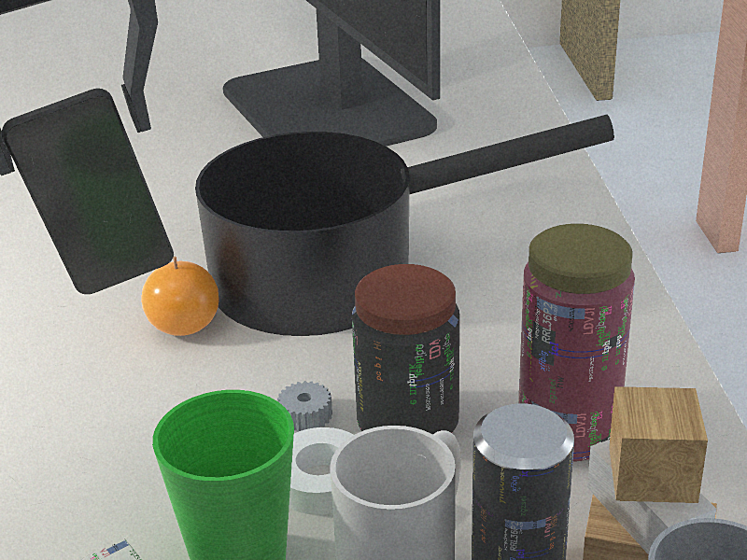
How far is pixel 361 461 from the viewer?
2.324 ft

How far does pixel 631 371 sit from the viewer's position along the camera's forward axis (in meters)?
0.910

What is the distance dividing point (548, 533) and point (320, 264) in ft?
1.092

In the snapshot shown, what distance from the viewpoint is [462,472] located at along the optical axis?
82.2cm

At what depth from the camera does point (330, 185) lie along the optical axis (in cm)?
107.1

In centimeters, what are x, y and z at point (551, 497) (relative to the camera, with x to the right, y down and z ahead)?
(9.3, 11.4, 64.4)

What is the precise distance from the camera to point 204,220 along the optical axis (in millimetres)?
957

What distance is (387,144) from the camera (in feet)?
4.039

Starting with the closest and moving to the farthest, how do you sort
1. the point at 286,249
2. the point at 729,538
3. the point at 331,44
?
the point at 729,538
the point at 286,249
the point at 331,44

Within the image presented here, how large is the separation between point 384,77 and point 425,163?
389mm

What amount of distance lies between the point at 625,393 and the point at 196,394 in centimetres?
34.0

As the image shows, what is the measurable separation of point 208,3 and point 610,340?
98.5 centimetres

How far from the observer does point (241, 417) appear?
2.438 ft

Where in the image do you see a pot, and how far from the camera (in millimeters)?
(328,195), 1077 millimeters

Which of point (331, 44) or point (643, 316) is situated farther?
point (331, 44)

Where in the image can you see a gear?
[307, 404]

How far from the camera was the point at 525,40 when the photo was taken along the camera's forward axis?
138.14 inches

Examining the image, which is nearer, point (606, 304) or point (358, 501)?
point (358, 501)

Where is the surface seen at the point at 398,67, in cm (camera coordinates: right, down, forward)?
(2.2, -19.0, 110.3)
